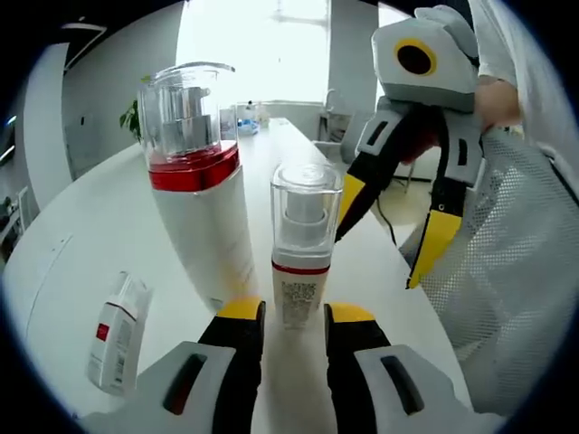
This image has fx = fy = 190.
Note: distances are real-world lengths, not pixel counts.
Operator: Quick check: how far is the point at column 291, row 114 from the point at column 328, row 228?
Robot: 2.237 metres
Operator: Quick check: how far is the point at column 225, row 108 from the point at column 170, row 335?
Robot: 0.169 metres
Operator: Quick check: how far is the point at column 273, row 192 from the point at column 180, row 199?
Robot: 0.037 metres
